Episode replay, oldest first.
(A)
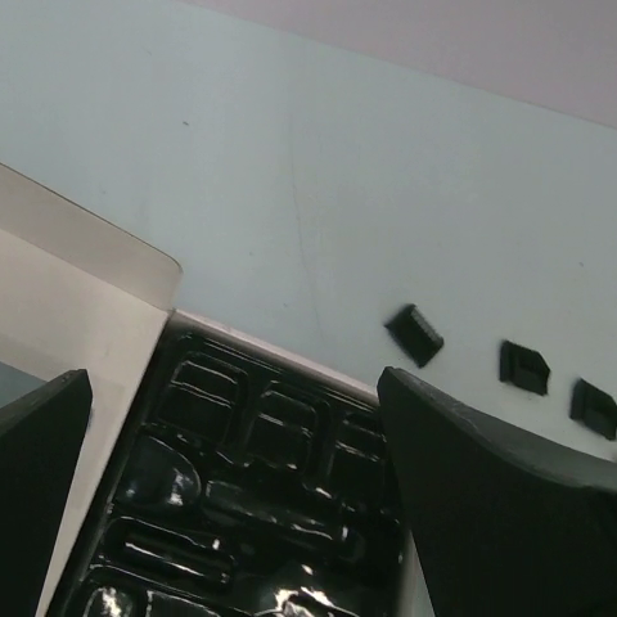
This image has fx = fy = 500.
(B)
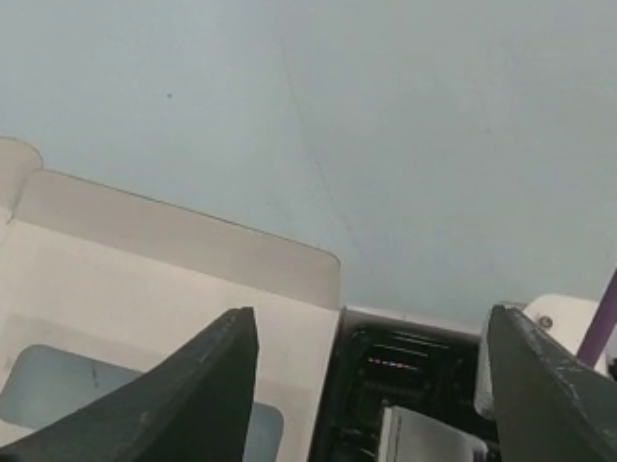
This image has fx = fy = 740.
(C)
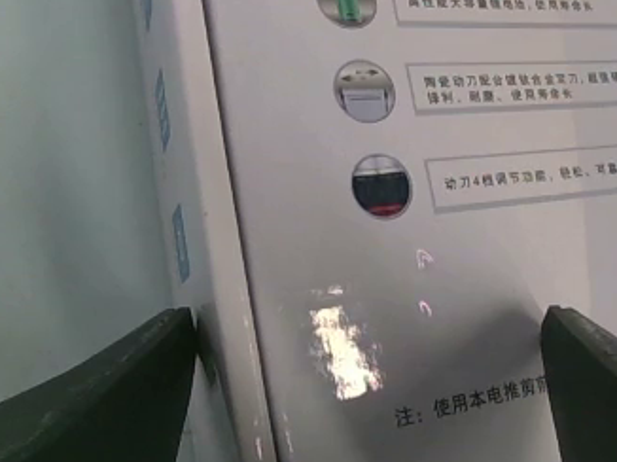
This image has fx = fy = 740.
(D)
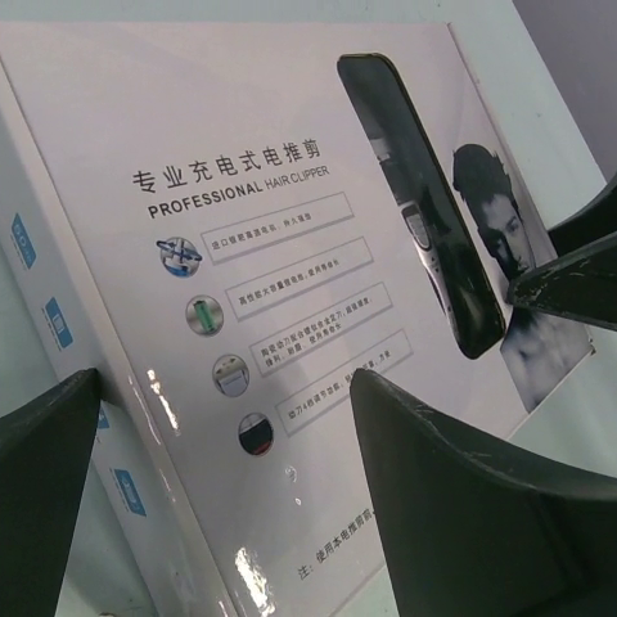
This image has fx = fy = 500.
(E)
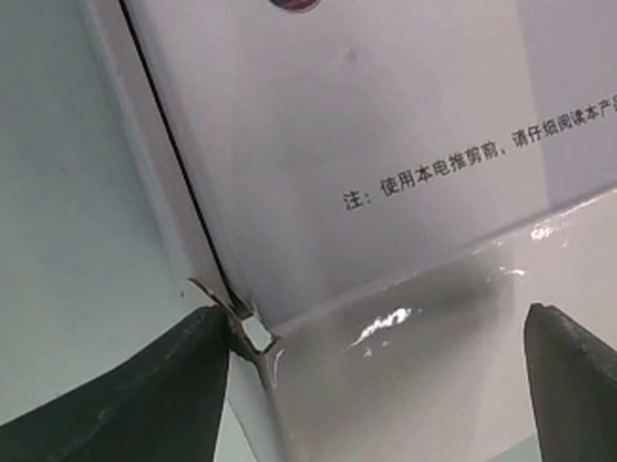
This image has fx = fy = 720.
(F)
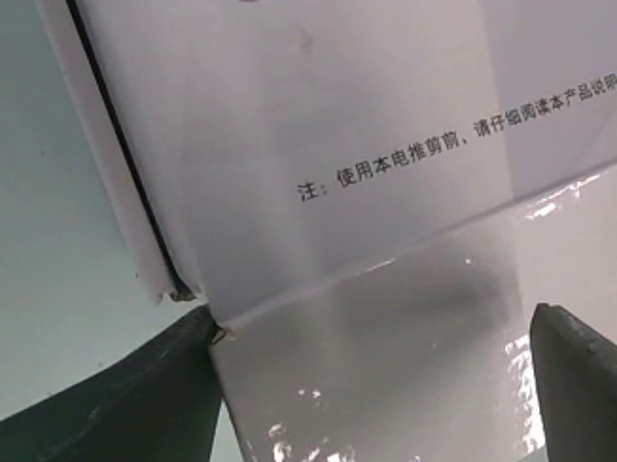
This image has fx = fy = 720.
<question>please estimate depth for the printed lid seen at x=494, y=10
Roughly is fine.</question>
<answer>roughly 0.15 m</answer>
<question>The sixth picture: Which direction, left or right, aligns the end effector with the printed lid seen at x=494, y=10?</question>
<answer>right</answer>
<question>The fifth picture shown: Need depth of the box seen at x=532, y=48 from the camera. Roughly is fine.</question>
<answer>roughly 0.15 m</answer>
